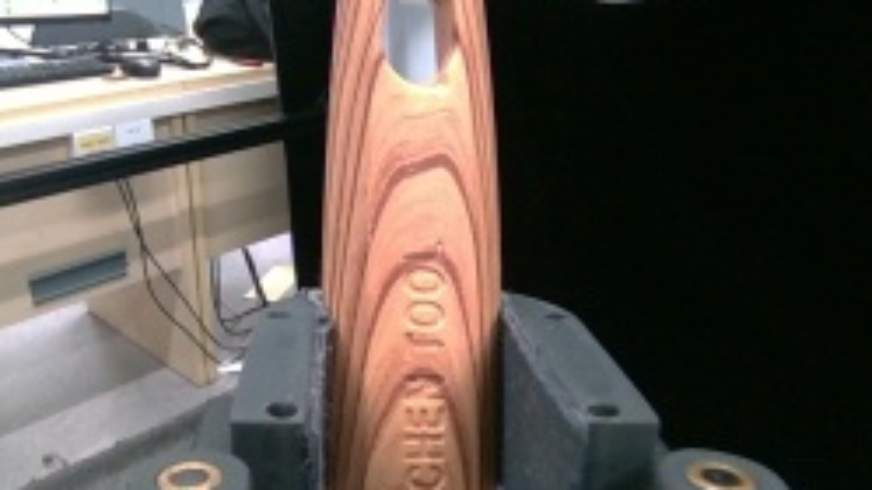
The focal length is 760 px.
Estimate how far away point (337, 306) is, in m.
0.103
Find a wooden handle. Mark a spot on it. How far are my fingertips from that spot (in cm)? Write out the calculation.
Where the fingertips would meet: at (397, 365), depth ≈ 11.4 cm
Wooden handle: at (411, 285), depth ≈ 9.6 cm
Forward = object depth − fingertip depth = 9.6 − 11.4 = -1.8 cm
Right of the fingertips ≈ 0.0 cm
Down from the fingertips ≈ -1.1 cm
Total distance = √(forward² + right² + down²) = √((-1.8)² + 0.0² + (-1.1)²) = 2.1 cm
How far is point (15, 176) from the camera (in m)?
1.045
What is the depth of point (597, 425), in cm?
7.5
